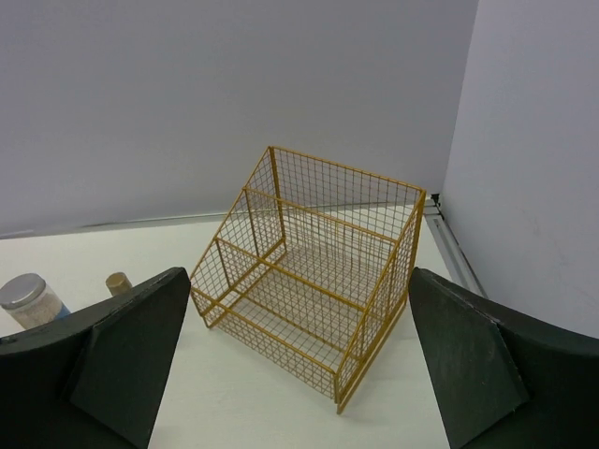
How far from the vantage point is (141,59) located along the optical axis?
0.641 m

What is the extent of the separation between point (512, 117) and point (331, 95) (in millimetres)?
307

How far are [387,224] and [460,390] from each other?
68.7cm

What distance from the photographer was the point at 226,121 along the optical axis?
0.721 m

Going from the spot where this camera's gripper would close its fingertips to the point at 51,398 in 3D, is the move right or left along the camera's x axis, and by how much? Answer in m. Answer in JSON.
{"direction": "left", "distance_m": 0.046}

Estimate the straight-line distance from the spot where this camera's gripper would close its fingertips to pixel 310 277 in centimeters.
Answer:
53.2

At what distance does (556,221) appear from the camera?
46.1 centimetres

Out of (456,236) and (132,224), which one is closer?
(456,236)

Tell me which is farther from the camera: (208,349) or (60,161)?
(60,161)

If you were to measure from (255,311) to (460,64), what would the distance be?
56.6 cm

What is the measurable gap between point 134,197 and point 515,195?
0.753m

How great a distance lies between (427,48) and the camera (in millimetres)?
637

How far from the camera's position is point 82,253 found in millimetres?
785

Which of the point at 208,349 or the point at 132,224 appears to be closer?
the point at 208,349

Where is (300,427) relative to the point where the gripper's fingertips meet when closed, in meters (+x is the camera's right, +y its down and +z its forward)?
(0.006, 0.247, 0.329)

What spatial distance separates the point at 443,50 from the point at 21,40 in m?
0.723

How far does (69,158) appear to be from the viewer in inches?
30.19

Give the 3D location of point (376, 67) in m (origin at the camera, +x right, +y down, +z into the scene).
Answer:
(0.145, -0.279, 0.659)

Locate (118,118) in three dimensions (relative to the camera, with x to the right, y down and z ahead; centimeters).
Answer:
(-34.6, -20.4, 71.2)

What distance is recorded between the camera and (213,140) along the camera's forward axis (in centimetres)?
74.8

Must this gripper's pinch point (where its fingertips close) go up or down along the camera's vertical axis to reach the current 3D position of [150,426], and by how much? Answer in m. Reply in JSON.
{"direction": "down", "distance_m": 0.042}

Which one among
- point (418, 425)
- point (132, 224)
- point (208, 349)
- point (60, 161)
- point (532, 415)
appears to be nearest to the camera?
point (532, 415)

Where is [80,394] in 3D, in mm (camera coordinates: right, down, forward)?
(-46, 36, 78)

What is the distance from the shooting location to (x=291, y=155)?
2.508ft

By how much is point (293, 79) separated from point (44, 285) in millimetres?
524

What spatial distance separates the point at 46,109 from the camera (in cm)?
69.7

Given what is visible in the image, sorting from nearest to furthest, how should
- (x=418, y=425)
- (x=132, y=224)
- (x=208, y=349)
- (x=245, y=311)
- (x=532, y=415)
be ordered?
(x=532, y=415)
(x=418, y=425)
(x=208, y=349)
(x=245, y=311)
(x=132, y=224)
